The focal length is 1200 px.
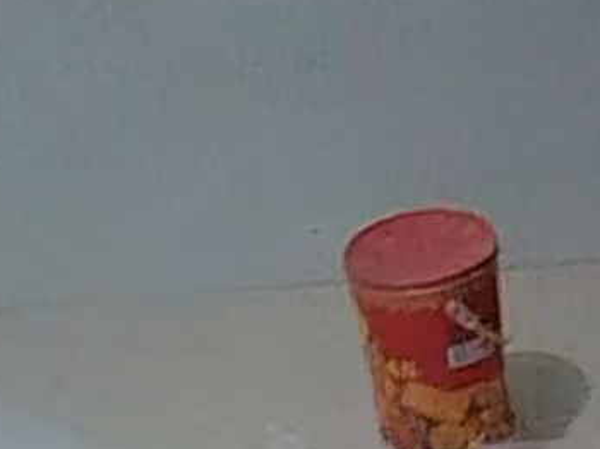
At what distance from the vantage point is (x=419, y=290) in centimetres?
108.0

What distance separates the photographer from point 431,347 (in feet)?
3.66

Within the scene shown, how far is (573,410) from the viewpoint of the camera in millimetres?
1345

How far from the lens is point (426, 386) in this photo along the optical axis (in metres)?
1.14

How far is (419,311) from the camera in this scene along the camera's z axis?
3.571ft

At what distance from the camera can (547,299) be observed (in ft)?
4.69

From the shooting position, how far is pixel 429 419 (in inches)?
45.79

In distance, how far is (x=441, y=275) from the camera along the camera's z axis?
3.529 feet

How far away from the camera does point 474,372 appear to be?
1.14 m
